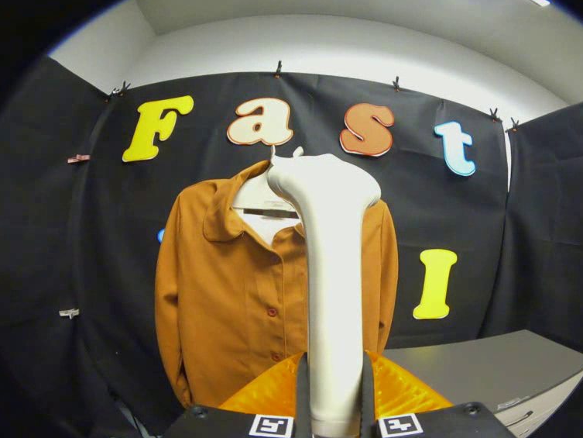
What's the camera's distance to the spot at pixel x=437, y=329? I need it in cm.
80.3

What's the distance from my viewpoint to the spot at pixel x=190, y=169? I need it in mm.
842

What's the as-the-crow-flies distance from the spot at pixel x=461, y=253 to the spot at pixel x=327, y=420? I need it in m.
0.988

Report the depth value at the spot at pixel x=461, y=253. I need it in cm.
82.5

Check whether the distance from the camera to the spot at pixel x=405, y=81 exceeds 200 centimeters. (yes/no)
no

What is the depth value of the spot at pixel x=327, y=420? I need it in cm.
8.4

